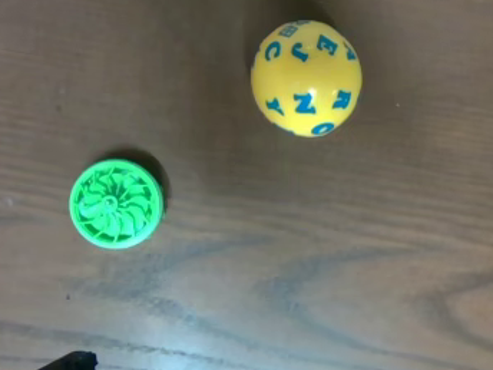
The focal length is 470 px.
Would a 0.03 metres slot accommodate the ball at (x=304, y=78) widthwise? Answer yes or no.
no
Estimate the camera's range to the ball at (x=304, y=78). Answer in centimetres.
24.8 centimetres
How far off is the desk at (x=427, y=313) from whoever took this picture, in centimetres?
32.5 centimetres
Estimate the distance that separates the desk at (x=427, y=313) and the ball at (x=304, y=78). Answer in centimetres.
18.2 centimetres
